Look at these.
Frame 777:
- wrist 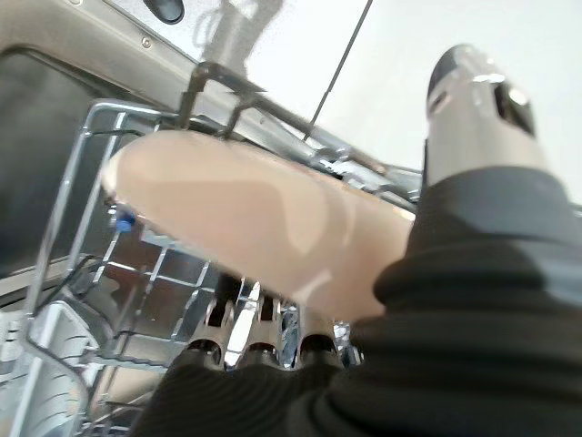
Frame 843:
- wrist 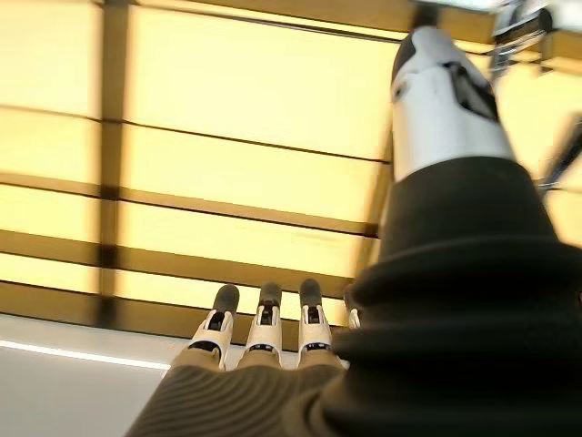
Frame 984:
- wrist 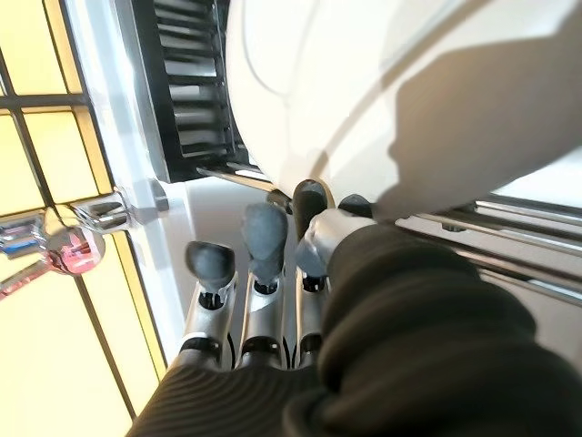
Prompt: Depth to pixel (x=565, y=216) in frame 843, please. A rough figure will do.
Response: 60 cm

